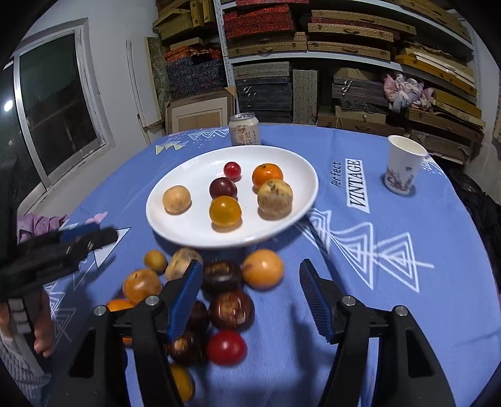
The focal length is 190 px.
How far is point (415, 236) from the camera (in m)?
0.187
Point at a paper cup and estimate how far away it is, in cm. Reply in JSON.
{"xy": [404, 166], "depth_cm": 22.0}
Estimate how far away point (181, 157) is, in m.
0.458
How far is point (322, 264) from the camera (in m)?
0.193
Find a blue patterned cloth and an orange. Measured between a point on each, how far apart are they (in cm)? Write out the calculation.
Blue patterned cloth: pixel (407, 250), depth ≈ 17.5 cm
Orange: pixel (267, 174), depth ≈ 26.3 cm
Difference in the image plane ≈ 19.6 cm
Depth difference = 26.3 - 17.5 = 8.8 cm
Straight-line distance = sqrt(difference in the image plane^2 + depth difference^2) = sqrt(19.6^2 + 8.8^2) = 21.5 cm
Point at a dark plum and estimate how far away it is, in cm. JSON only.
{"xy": [223, 188], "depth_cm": 25.0}
